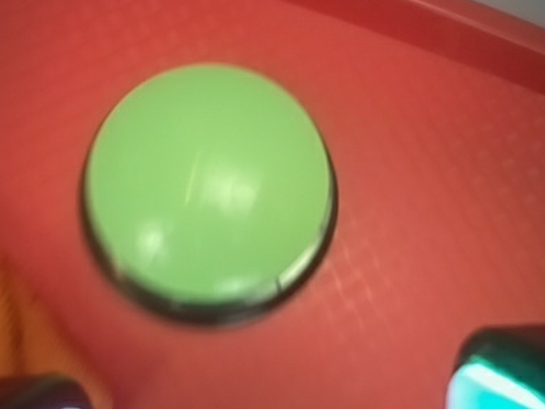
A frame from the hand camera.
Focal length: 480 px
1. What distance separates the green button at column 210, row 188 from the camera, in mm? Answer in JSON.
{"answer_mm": 137}
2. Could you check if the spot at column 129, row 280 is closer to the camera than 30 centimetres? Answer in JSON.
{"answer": true}
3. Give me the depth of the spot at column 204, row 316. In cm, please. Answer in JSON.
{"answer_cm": 14.3}
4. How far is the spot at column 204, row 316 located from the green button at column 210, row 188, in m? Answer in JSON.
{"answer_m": 0.039}
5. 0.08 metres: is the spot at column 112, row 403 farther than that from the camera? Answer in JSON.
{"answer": true}
